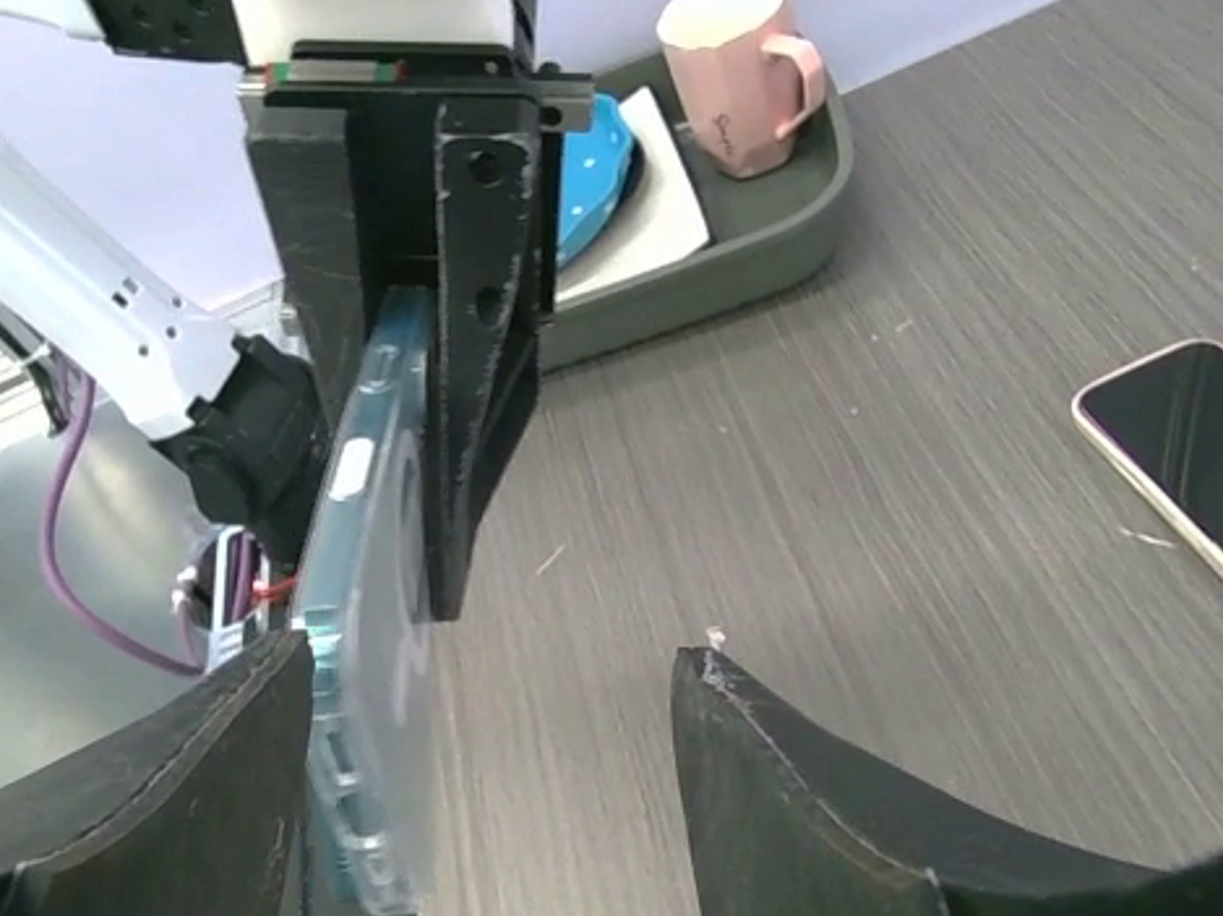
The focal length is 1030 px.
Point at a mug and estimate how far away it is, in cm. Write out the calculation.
Location: (749, 79)
Edge pixels: (681, 98), (810, 43)
Span in pixels = sqrt((810 - 681)^2 + (98 - 43)^2) = 140 px
Real span ≈ 9.0 cm
Depth = focal length * real span / span in pixels = 1030 * 9.0 / 140 = 66.2 cm
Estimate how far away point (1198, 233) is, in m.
0.542
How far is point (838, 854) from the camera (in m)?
0.075
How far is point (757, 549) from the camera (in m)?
0.533
